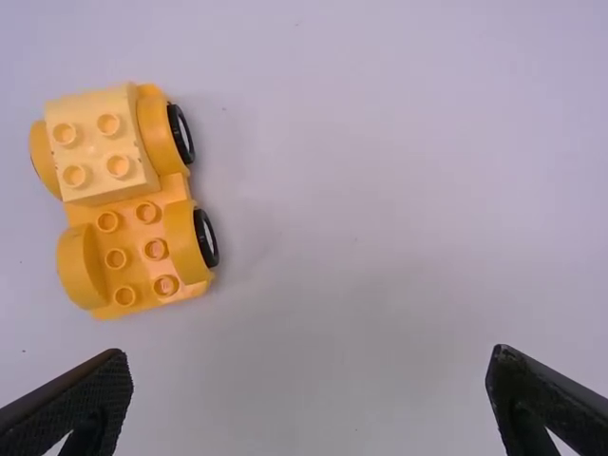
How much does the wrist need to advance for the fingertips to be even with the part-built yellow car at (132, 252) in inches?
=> 2.6in along the approach axis.
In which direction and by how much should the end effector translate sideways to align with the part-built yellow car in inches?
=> It's 2.9in to the left.
